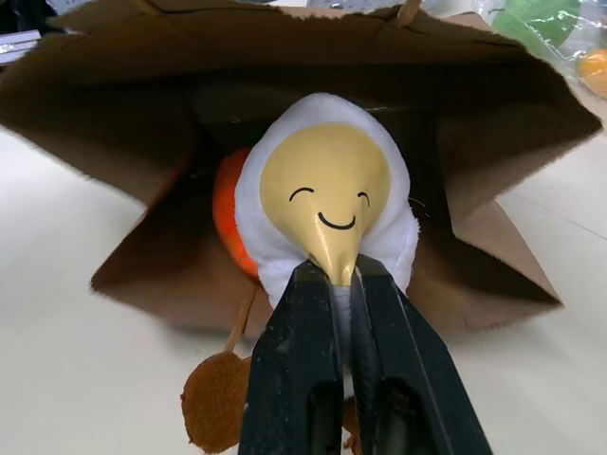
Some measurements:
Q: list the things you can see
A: white and yellow smiling plush, brown paper bag, red-orange object, black gripper fingers, clear plastic packaging
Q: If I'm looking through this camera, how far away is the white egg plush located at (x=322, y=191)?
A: 98 mm.
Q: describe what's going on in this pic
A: A black gripper is pinching a smiling white and yellow plush toy at the opening of a brown paper bag.
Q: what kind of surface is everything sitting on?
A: It's a plain white surface, like a tabletop.
